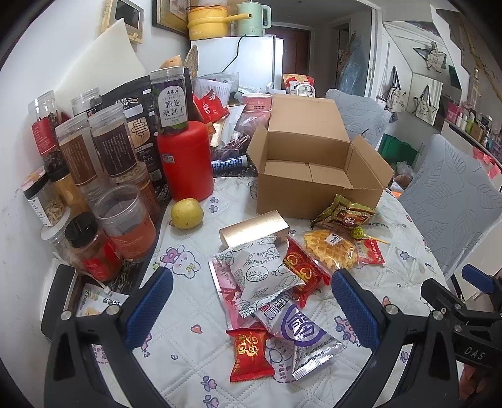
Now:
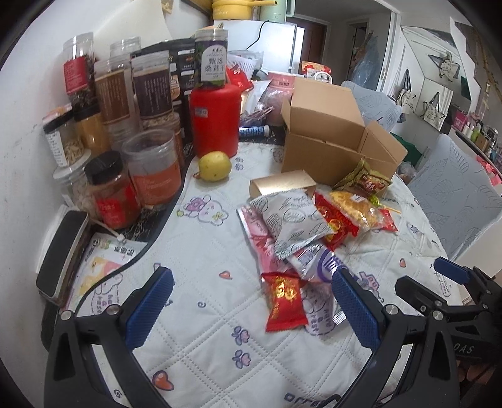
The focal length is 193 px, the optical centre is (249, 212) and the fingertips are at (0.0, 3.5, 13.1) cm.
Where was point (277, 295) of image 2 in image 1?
[239, 352]
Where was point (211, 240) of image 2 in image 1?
[184, 293]
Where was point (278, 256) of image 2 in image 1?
[241, 314]
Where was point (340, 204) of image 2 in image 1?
[312, 250]
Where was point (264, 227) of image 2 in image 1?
[233, 280]
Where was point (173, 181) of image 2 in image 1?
[146, 236]
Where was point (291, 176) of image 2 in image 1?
[261, 221]
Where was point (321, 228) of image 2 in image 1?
[289, 281]
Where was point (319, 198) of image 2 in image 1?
[292, 243]
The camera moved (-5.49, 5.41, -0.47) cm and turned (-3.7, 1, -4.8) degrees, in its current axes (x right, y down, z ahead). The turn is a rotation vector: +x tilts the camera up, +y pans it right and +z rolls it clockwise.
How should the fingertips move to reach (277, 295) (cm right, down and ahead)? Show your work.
In image 1: (239, 352)
Lens distortion: too large to triangulate
Estimated depth ≈ 18.3 cm
Right of the camera ≈ 2.8 cm
Down from the camera ≈ 8.4 cm
From the fingertips = (right, down, depth) - fingertips = (2.8, 8.4, 18.3) - (0.0, 3.5, 13.1) = (2.8, 4.9, 5.2) cm
Is that point where the fingertips would close? no
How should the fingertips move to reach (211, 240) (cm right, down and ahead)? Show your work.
In image 1: (184, 293)
Lens distortion: too large to triangulate
Estimated depth ≈ 25.6 cm
Right of the camera ≈ -5.2 cm
Down from the camera ≈ 3.8 cm
From the fingertips = (right, down, depth) - fingertips = (-5.2, 3.8, 25.6) - (0.0, 3.5, 13.1) = (-5.2, 0.3, 12.5) cm
Is that point where the fingertips would close? no
